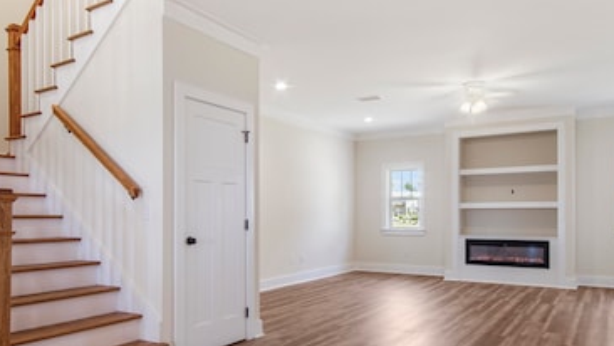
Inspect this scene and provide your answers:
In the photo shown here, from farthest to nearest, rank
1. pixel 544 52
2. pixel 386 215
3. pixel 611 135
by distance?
pixel 386 215
pixel 611 135
pixel 544 52

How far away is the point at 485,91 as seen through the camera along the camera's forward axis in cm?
669

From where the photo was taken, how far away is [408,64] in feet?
18.2

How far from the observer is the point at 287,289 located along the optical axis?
24.5ft

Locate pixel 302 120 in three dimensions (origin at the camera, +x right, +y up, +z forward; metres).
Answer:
(-0.07, 0.88, 8.52)

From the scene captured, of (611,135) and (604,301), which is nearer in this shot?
(604,301)

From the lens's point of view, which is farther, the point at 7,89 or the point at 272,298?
the point at 272,298

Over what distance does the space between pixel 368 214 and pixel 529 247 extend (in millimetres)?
3066

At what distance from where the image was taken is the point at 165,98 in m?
3.82

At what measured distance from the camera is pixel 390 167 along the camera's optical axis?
9.77 metres

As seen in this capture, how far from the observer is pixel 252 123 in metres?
4.70

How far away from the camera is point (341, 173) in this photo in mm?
9634

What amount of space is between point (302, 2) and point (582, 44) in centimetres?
282

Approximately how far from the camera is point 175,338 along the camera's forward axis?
3762 millimetres

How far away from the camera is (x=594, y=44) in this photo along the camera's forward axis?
4.86 m

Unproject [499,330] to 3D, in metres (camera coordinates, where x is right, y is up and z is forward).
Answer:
(1.89, -1.54, 4.90)

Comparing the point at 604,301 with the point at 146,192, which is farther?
the point at 604,301

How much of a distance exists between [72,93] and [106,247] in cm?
137

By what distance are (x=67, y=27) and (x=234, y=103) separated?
1684mm

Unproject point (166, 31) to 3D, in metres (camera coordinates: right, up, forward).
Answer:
(-1.06, 1.07, 3.87)

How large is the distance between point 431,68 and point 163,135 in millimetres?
3213

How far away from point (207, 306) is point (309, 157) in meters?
4.88

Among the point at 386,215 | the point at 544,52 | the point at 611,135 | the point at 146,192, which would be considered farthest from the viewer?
the point at 386,215
